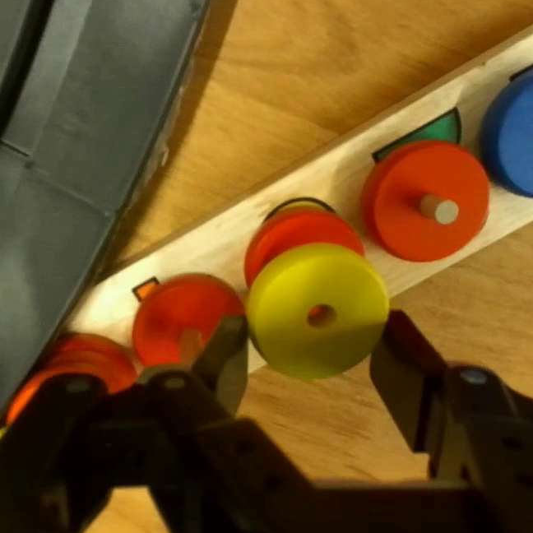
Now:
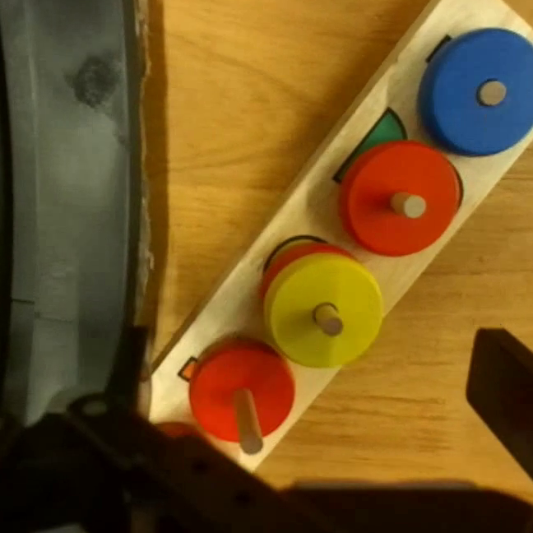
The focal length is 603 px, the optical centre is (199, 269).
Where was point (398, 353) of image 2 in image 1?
hidden
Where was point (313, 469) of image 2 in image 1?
hidden
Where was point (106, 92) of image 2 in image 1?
out of view
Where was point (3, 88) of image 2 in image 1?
out of view
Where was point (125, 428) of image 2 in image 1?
on the gripper
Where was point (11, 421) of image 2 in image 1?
on the gripper
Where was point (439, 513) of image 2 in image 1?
on the gripper
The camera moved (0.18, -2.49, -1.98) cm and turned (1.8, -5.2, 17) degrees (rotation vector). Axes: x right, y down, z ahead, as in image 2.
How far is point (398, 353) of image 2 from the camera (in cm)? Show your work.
Match in image 1: hidden, so can't triangulate
Estimated depth: about 23.0 cm
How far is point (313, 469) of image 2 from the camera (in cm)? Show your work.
Match in image 1: hidden, so can't triangulate
Estimated depth: about 24.2 cm
